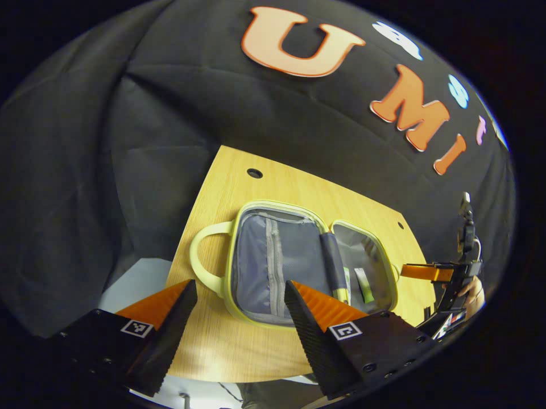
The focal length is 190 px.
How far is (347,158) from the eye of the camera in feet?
2.260

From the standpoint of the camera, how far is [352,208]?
744 mm

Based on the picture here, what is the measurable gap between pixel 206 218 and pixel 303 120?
0.478 metres

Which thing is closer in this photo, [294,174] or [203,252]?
[203,252]

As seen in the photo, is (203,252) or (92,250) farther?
(92,250)

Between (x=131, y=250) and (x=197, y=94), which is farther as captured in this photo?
(x=131, y=250)

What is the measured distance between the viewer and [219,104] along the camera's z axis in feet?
1.634

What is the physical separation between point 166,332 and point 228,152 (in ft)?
2.273

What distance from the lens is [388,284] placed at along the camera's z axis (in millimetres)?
400

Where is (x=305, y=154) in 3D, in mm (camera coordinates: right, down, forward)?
(132, -221, 680)

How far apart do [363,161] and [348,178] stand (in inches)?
4.60

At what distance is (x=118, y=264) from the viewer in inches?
26.27

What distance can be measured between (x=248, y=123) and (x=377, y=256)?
65.6 cm

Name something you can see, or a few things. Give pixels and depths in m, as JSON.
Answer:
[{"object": "suitcase", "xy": [300, 261], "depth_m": 0.367}, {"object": "green-capped tube", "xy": [363, 285], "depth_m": 0.428}]

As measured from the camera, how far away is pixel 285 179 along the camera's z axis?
67.9 centimetres

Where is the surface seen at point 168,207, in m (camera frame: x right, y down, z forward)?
(-0.466, 0.011, 0.716)

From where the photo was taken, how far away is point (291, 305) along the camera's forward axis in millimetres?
124

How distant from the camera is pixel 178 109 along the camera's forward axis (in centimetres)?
47.5
